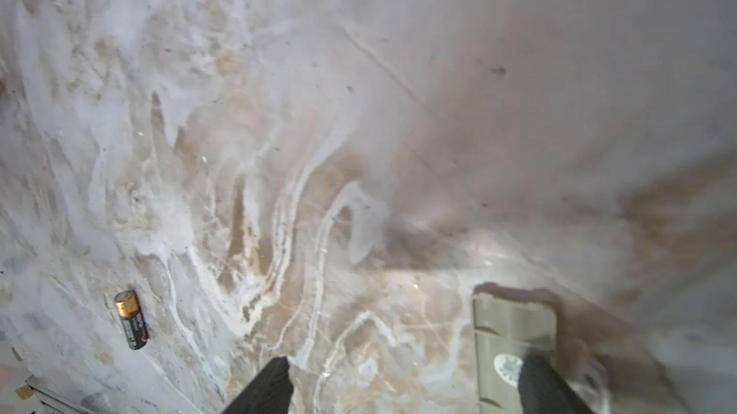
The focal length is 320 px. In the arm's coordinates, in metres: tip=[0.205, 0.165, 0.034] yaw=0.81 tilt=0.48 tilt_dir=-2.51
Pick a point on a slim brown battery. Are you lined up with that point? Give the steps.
Slim brown battery: at (125, 301)
Spot straight below the gripper: (428, 325)
Offset right in the picture ≈ -0.201 m
Offset up in the picture ≈ -0.057 m (measured in the arm's xy plane; from this camera angle, the point appears above the landing spot)
Picture right, in the arm's axes = (cos(yaw), sin(yaw)) = (cos(0.81), sin(0.81)) = (0.689, 0.724)
Picture up, in the arm's axes = (-sin(yaw), cos(yaw)) = (-0.724, 0.689)
Move = offset right × picture right + offset up × picture up = -0.201 × (0.689, 0.724) + (-0.057) × (-0.724, 0.689) = (-0.097, -0.185) m
New position = tip + move = (0.205, 0.165) + (-0.097, -0.185) = (0.108, -0.020) m
Distance to move = √((-0.097)² + (-0.185)²) = 0.209 m
Lined up (within 0.02 m)? 0.209 ≥ 0.02, so no
